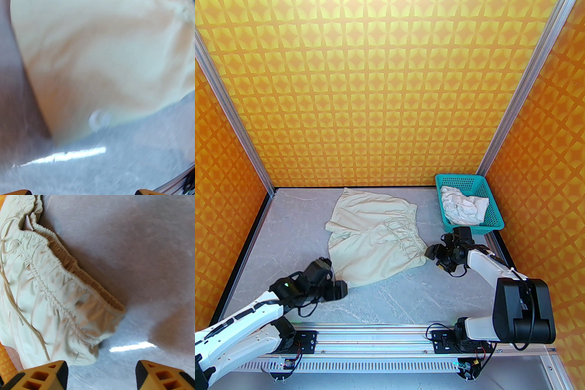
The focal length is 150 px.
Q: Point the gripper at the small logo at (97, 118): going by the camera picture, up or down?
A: Up
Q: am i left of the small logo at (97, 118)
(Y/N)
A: Y
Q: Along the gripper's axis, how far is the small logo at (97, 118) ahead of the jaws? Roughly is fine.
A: Approximately 8cm
